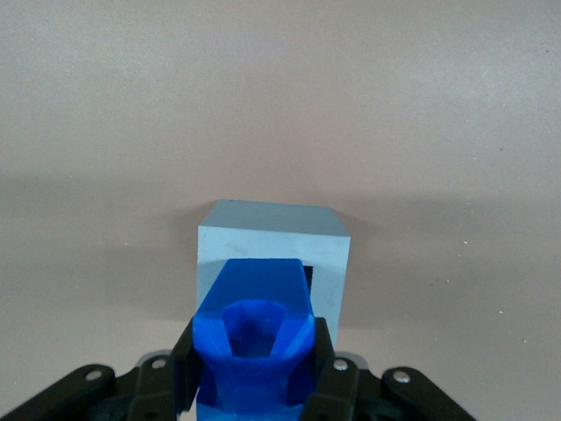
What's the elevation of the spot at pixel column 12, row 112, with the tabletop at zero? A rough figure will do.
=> roughly 0mm
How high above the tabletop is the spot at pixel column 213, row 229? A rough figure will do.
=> roughly 79mm
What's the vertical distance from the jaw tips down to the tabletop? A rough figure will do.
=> roughly 131mm
